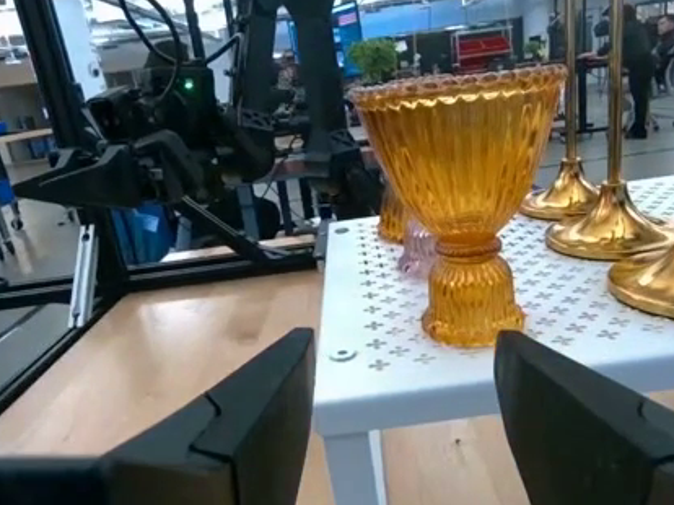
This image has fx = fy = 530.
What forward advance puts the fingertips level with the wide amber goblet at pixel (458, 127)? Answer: That'd be 66 millimetres.
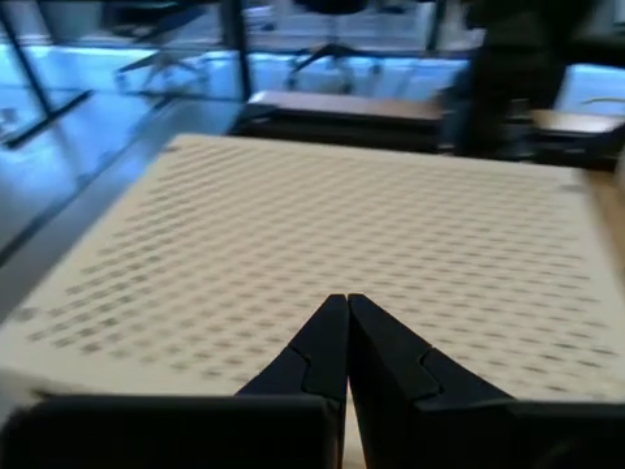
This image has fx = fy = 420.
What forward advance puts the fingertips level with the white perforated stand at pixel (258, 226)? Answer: That'd be 164 millimetres.
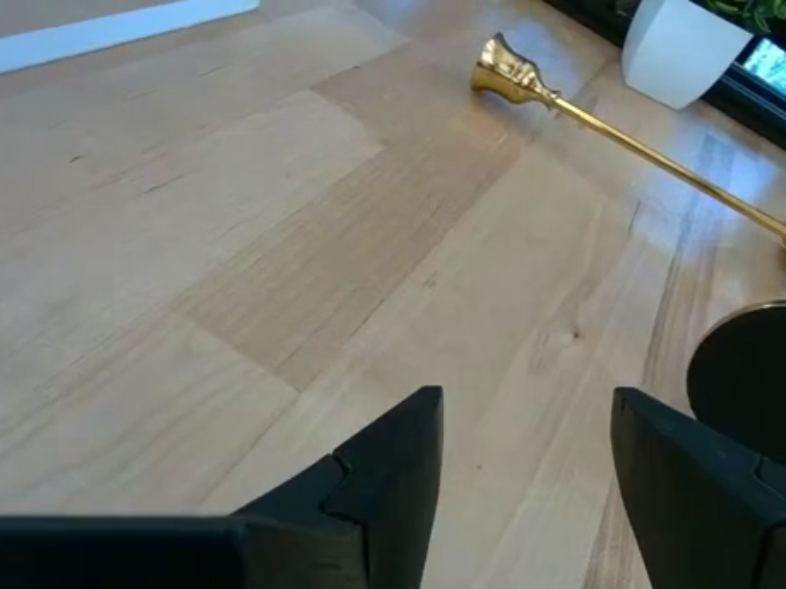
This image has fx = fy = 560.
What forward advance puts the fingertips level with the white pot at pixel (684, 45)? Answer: That'd be 329 millimetres.
